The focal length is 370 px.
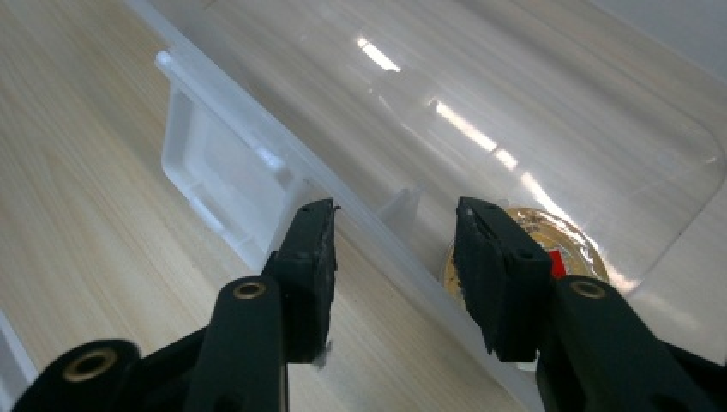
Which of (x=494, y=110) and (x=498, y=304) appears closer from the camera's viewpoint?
(x=498, y=304)

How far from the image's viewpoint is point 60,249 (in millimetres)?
212

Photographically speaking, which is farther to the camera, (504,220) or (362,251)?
(362,251)

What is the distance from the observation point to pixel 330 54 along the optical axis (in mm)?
235

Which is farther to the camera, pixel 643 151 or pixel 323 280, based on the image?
pixel 643 151

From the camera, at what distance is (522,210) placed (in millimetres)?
179

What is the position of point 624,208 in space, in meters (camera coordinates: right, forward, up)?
(0.136, 0.192, -0.002)

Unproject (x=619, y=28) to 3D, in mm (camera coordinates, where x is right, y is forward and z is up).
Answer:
(155, 222, 106)

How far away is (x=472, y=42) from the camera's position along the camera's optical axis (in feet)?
0.749

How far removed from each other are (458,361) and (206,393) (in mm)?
155

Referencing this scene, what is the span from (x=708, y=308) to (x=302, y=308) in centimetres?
20.4

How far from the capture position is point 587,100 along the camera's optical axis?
21.1 centimetres

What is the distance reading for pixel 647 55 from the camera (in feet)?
0.707

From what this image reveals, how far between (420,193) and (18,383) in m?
0.232

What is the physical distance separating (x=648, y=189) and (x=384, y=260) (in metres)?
0.143

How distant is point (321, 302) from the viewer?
78mm

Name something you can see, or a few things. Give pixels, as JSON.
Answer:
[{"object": "latch", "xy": [213, 162]}]

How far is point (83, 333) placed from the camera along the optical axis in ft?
0.647
